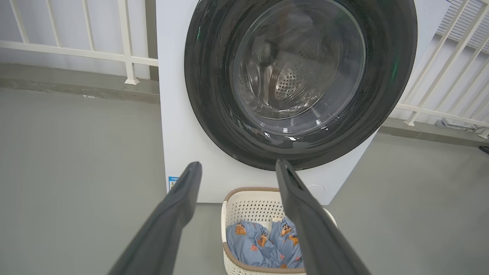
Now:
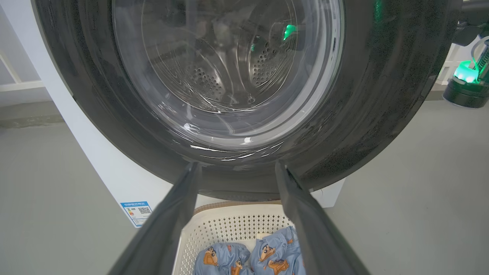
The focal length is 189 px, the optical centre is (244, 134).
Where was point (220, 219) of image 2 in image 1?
[249, 201]
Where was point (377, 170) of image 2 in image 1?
[357, 184]
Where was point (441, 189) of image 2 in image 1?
[402, 204]
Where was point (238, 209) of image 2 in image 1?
[263, 194]
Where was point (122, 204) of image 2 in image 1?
[169, 177]
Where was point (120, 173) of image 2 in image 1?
[183, 150]
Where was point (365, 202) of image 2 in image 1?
[349, 206]
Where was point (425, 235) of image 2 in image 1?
[391, 234]
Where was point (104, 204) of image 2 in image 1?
[130, 178]
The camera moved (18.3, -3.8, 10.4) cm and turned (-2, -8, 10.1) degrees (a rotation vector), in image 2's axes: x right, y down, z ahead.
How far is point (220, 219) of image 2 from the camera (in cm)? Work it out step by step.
Match in image 1: (249, 201)
Lens distortion: small
Without the rotation = (249, 201) rotated by (2, 8, -10.1) degrees = (287, 191)
Disparity in x = 287 − 220 = 67 px
Pixels from centre = 287 − 244 = 43 px
Depth = (focal length × move right − pixels from centre × move ahead) / disparity = (189 × 18.3 − 43 × 10.4) / 67 = (3458.7 − 447.2) / 67 = 3011.5 / 67 = 44.9 cm
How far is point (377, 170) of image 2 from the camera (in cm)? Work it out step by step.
Match in image 1: (357, 184)
Lens distortion: small
Without the rotation = (357, 184) rotated by (2, 8, -10.1) degrees = (403, 157)
Disparity in x = 403 − 377 = 26 px
Pixels from centre = 403 − 244 = 159 px
Depth = (focal length × move right − pixels from centre × move ahead) / disparity = (189 × 18.3 − 159 × 10.4) / 26 = (3458.7 − 1653.6) / 26 = 1805.1 / 26 = 69.4 cm
